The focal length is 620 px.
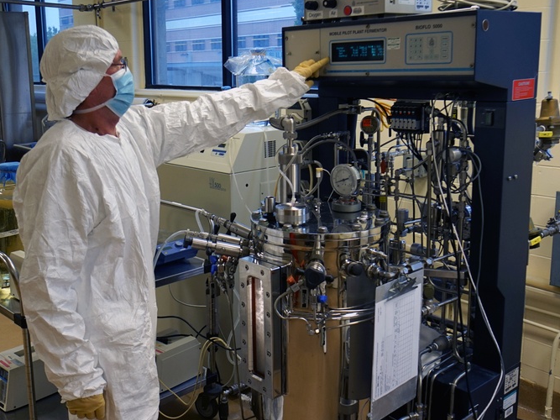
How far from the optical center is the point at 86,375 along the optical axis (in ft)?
4.81

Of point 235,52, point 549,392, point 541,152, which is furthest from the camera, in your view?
point 235,52

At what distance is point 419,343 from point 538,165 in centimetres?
118

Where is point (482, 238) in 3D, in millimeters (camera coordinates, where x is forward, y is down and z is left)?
(1736, 78, -549)

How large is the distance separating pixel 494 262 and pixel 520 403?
1264 mm

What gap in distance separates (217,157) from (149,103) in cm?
68

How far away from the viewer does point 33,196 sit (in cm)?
148

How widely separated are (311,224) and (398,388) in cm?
49

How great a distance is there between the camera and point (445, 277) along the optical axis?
1768 millimetres

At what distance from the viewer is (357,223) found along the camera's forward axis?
1603mm

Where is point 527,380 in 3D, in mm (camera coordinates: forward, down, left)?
(2776, 738, -1065)

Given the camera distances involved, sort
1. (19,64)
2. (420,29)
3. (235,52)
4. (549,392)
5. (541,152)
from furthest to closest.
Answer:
(19,64) → (235,52) → (549,392) → (541,152) → (420,29)

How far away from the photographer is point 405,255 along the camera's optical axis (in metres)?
1.80

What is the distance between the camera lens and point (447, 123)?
1.74 metres

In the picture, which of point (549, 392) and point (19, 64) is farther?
point (19, 64)

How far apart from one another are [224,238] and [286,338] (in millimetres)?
342

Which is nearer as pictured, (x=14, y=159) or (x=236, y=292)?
(x=236, y=292)

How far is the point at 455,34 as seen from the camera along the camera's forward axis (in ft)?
4.99

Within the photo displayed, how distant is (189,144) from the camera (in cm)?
192

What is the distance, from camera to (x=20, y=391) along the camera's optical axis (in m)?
2.20

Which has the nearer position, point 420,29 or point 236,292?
point 420,29

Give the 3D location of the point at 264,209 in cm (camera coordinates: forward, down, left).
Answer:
(173, 0, 4)

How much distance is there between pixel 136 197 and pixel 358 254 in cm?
60
